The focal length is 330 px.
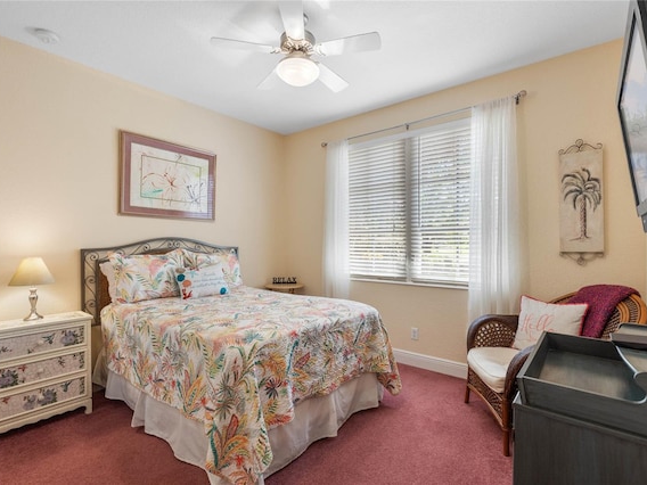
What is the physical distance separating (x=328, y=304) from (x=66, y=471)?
182 cm

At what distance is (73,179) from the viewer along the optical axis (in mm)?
2840

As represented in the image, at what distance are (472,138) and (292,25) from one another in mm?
1877

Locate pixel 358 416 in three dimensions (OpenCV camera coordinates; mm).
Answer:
(258, 1282, 2447)

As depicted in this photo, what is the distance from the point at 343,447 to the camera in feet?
6.76

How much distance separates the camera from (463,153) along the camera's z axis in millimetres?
3158

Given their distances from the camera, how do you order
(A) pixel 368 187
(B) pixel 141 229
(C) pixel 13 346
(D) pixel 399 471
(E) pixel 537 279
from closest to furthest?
(D) pixel 399 471 → (C) pixel 13 346 → (E) pixel 537 279 → (B) pixel 141 229 → (A) pixel 368 187

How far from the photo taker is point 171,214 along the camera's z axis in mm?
3472

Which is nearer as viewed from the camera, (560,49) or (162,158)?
(560,49)

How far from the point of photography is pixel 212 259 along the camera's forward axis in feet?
11.0

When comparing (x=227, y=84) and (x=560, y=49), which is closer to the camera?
(x=560, y=49)

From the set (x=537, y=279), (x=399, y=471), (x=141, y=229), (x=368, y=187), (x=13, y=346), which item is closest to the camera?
(x=399, y=471)

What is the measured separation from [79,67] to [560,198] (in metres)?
4.14

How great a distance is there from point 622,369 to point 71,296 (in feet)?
11.5

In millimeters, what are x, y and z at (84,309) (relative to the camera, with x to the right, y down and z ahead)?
(-2029, 566, 2861)

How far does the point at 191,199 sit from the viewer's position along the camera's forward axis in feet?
11.9

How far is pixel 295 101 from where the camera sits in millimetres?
3562

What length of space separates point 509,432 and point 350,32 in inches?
112

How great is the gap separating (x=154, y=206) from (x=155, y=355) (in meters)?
1.75

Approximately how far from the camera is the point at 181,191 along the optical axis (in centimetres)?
355

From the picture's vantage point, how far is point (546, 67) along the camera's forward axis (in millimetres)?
2715

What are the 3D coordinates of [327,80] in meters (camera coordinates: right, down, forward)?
(0.03, -1.24, 2.53)
